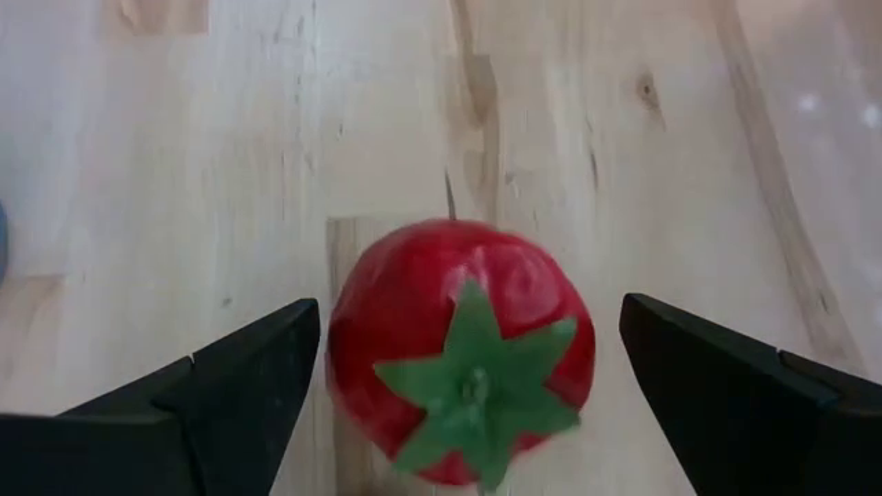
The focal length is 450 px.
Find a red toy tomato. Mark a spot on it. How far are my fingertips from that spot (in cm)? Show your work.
Where the fingertips would meet: at (482, 319), depth ≈ 10.9 cm
Red toy tomato: at (460, 342), depth ≈ 8.9 cm
Ahead = object depth − fingertip depth = 8.9 − 10.9 = -2.0 cm
Right of the fingertips ≈ -0.6 cm
Down from the fingertips ≈ 0.1 cm
Straight-line distance = √(ahead² + right² + down²) = √((-2.0)² + (-0.6)² + 0.1²) = 2.1 cm
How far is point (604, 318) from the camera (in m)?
0.15
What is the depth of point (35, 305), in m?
0.15
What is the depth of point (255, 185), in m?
0.16
